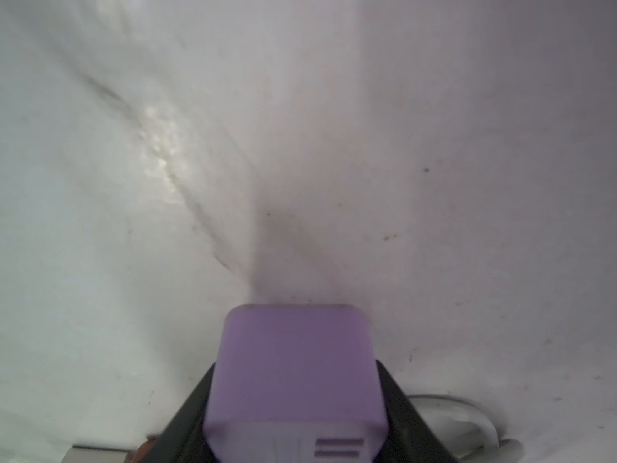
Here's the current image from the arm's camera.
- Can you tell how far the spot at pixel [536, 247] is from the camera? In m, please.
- 0.070 meters.
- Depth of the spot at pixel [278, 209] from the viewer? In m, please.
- Looks like 0.062 meters.
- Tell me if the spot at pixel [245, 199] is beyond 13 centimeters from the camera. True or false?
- False
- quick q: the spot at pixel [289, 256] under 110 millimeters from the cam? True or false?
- True
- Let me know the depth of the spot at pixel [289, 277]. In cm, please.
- Its depth is about 7.5 centimeters.
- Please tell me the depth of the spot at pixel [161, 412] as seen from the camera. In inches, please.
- 5.1 inches.
